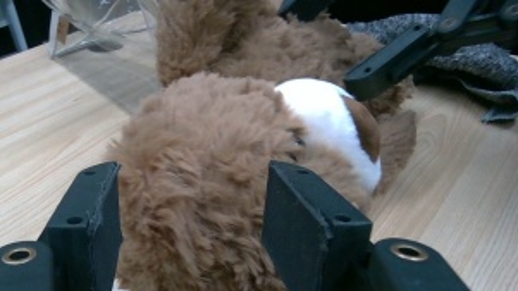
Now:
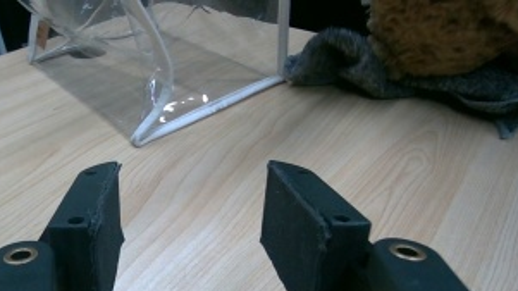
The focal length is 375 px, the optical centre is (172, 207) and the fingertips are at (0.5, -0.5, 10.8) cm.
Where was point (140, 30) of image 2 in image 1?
[153, 24]
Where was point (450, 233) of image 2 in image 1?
[451, 211]
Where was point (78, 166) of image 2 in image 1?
[96, 152]
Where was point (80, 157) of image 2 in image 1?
[98, 144]
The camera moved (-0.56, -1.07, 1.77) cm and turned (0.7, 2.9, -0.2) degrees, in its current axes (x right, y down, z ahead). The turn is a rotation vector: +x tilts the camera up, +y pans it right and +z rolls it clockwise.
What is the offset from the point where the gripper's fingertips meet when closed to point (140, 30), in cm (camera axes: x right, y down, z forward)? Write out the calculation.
Same point in image 1: (153, 24)
Lens distortion: small
Corrected for the turn = (153, 24) rotated by (-0.7, -2.9, 0.2) degrees = (135, 29)
Parallax in x = 135 − 140 = -5 px, too small to triangulate
Estimated depth ≈ 28.8 cm
Right of the camera = (x − centre x) × depth / focal length = (140 − 172) × 28.8 / 375 = -2.5 cm
Down from the camera = (y − centre y) × depth / focal length = (30 − 207) × 28.8 / 375 = -13.6 cm
Offset = (right, down, depth) − fingertips = (-2.5, -13.6, 28.8) − (0.5, -0.5, 10.8) = (-3.0, -13.1, 18.0) cm
Between the fingers? no
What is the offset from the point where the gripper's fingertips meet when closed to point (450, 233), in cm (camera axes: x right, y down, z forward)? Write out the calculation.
Same point in image 1: (451, 211)
Lens distortion: small
Corrected for the turn = (451, 211) rotated by (-0.7, -2.9, 0.2) degrees = (423, 216)
Parallax in x = 423 − 450 = -27 px
Pixels from centre = 423 − 172 = 251 px
Depth = (focal length × move right − pixels from centre × move ahead) / parallax = (375 × (-0.56) − 251 × 1.77) / (-27) = (-210 − 444.27) / (-27) = -654.27 / (-27) = 24.2 cm
Right of the camera ≈ 18.2 cm
Down from the camera ≈ 1.7 cm
Offset = (right, down, depth) − fingertips = (18.2, 1.7, 24.2) − (0.5, -0.5, 10.8) = (17.7, 2.2, 13.4) cm
Between the fingers? no
